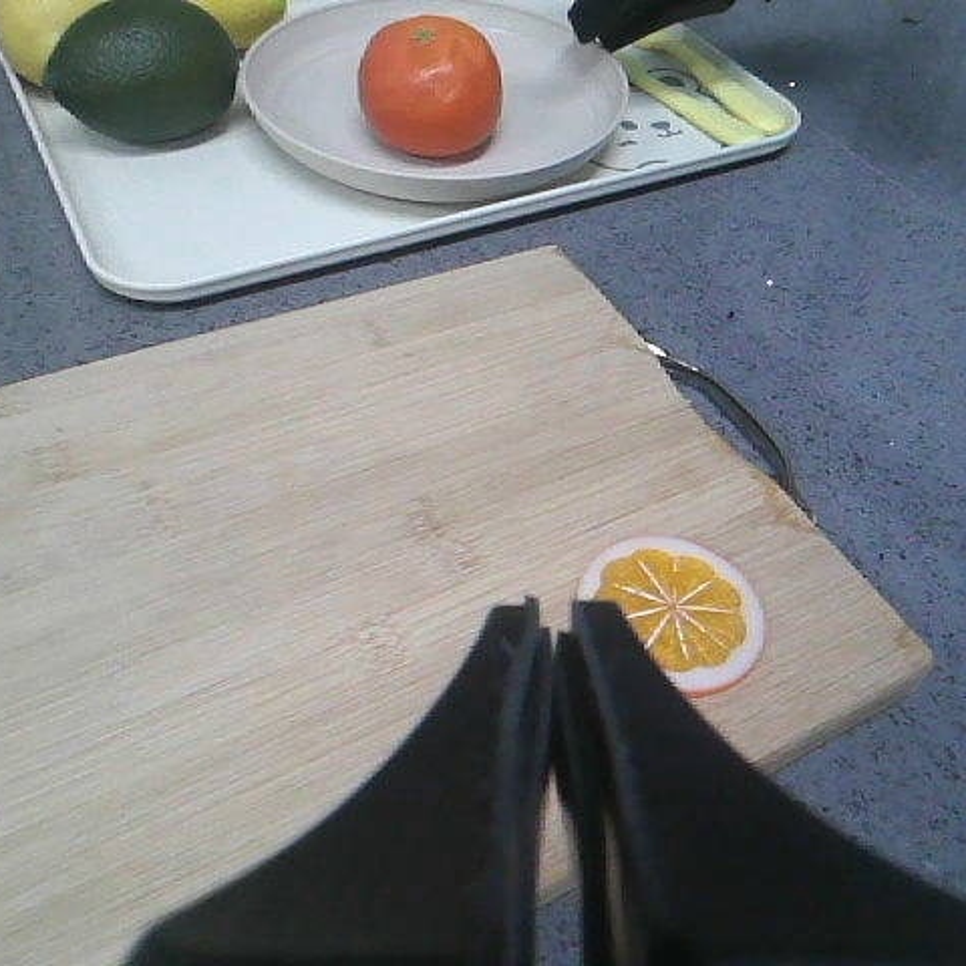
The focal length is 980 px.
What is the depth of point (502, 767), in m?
0.082
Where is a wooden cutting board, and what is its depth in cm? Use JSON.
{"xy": [210, 562], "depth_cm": 31.1}
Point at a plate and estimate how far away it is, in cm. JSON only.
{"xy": [562, 85], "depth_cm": 56.8}
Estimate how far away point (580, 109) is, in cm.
55.1
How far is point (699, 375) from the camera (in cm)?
40.5
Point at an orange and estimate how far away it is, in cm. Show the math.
Position in the image: (427, 69)
Edges: (359, 86), (502, 86)
Apparent size = 502 - 359 = 143 px
Physical size: about 6.9 cm
Depth = focal length * physical size / apparent size = 980 * 6.9 / 143 = 47.3 cm
